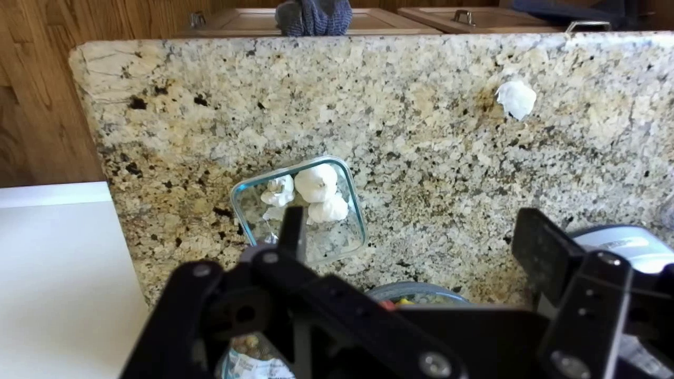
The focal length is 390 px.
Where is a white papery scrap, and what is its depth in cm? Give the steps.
Location: (517, 99)
Edge pixels: (497, 89), (532, 107)
Apparent size = sqrt((532 - 497)**2 + (107 - 89)**2) = 39 px
True size ~ 5.7 cm
Depth = focal length * true size / apparent size = 390 * 5.7 / 39 = 57.0 cm
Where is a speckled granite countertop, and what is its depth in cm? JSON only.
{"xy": [436, 158], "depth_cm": 58.5}
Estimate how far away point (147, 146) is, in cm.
52.6
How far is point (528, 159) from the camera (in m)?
0.603
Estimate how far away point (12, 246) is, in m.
1.179
